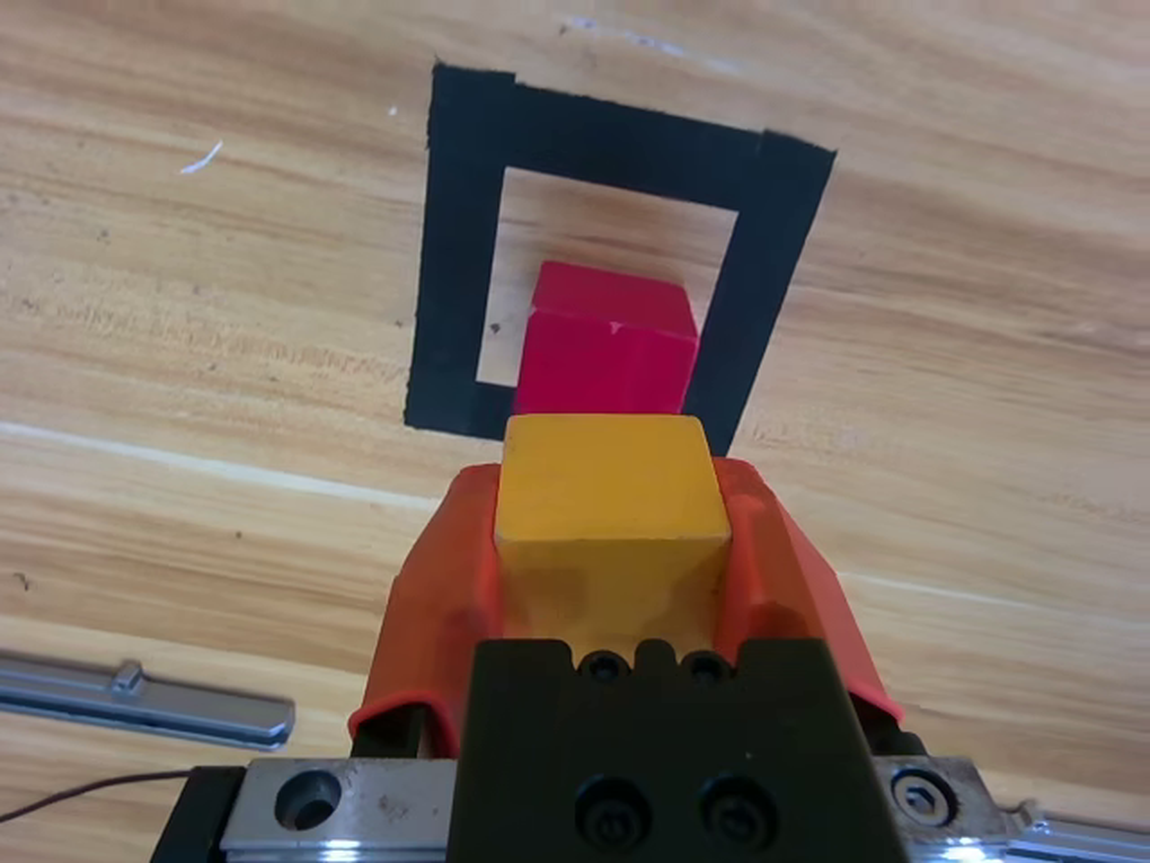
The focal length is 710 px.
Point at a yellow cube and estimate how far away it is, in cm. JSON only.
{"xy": [611, 482], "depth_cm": 12.5}
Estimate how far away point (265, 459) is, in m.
0.231
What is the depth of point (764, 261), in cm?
19.2
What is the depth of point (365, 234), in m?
0.192
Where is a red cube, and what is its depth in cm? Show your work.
Location: (606, 342)
Edges: (526, 336), (694, 364)
Apparent size = sqrt((694 - 526)**2 + (364 - 336)**2) = 170 px
Actual size ~ 4.0 cm
Depth = focal length * actual size / apparent size = 710 * 4.0 / 170 = 16.7 cm
